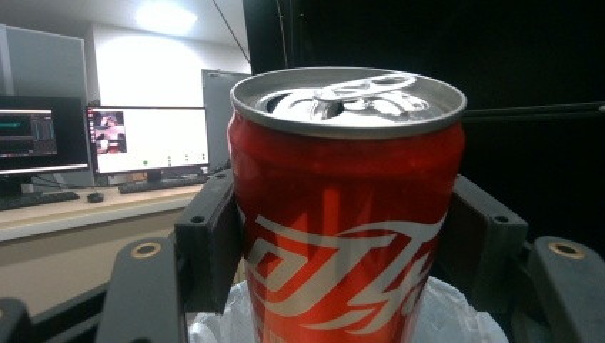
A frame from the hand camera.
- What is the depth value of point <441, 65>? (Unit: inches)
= 39.6
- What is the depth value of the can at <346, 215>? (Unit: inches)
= 2.6
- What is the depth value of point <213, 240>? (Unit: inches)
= 2.9
